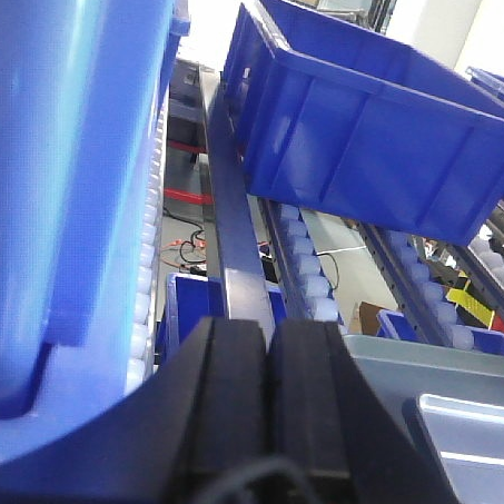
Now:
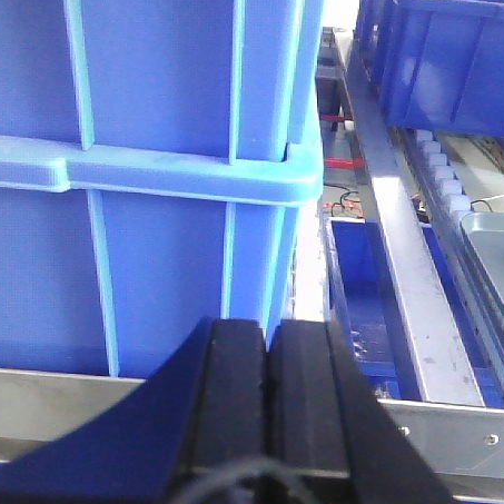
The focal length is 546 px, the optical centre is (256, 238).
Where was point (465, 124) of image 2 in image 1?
[334, 204]
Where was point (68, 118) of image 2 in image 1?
out of view
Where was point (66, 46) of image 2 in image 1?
out of view
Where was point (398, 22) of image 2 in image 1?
[274, 80]
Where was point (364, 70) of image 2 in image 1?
[228, 118]
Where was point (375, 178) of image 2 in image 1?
[230, 270]
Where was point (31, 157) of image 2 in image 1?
out of view
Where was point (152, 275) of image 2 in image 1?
out of view
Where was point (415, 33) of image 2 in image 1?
[292, 96]
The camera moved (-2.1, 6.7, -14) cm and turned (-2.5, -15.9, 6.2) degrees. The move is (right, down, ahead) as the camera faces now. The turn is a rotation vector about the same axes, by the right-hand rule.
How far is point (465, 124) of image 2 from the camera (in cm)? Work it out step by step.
Match in image 1: (334, 204)
Lens distortion: small
With the camera's turn undone = (334, 204) rotated by (2.5, 15.9, -6.2) degrees = (494, 158)
Shift in y = 158 - 124 = 34 px
Pixels from centre = 158 - 238 = -80 px
Depth = (focal length * move down - pixels from centre * move ahead) / shift = (546 * 6.7 - (-80) * (-14)) / 34 = (3658.2 - 1120) / 34 = 2538.2 / 34 = 74.7 cm
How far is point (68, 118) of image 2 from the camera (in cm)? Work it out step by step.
Match in image 1: out of view, so can't triangulate
Depth: about 25.0 cm
